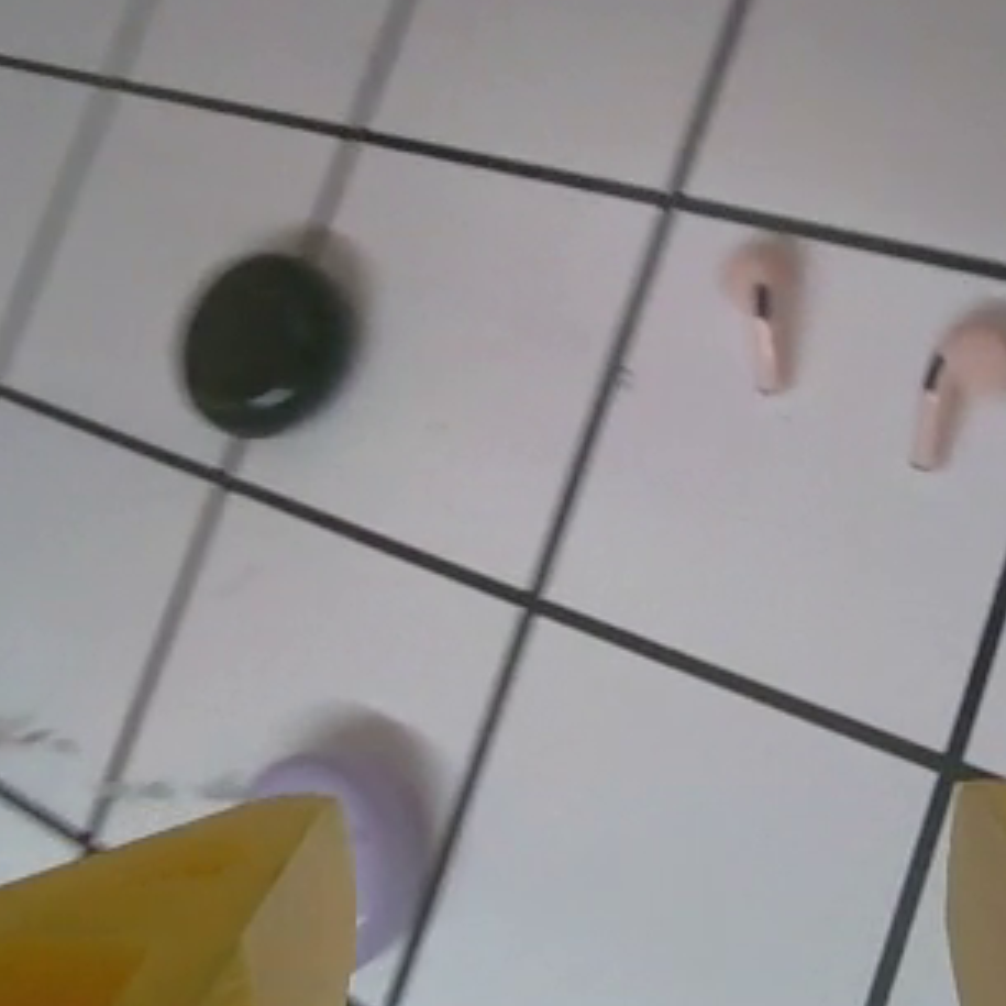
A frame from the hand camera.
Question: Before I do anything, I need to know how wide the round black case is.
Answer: 50mm

